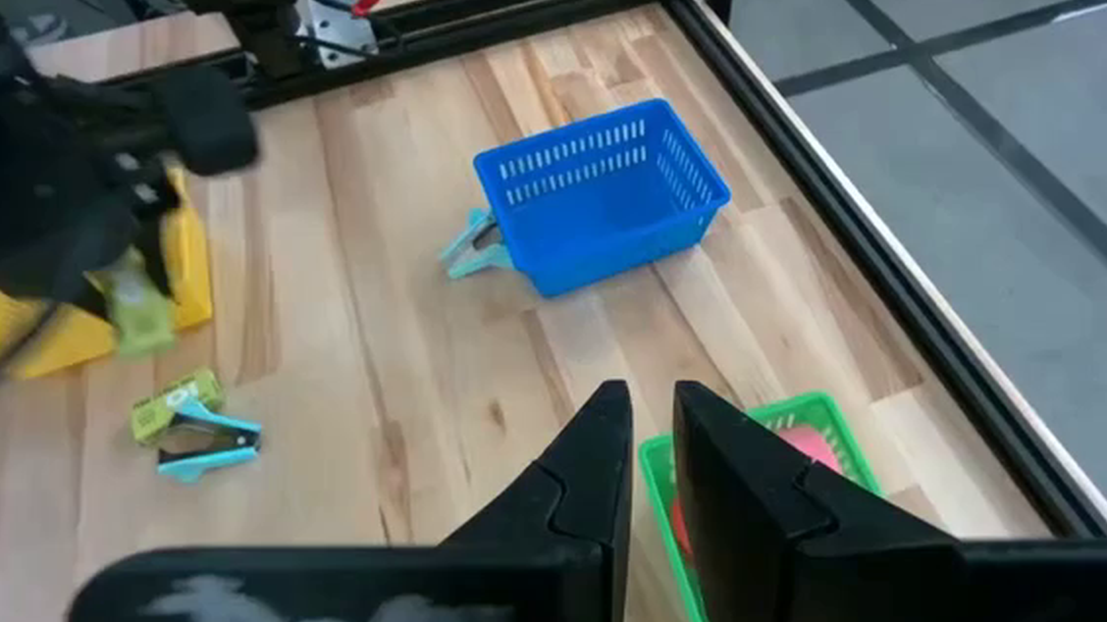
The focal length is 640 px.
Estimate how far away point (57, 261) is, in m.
0.291
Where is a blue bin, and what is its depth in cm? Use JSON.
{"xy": [603, 189], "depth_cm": 51.4}
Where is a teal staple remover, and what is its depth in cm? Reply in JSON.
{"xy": [234, 436], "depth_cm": 40.3}
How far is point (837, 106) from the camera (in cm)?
185.0
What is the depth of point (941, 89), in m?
1.883
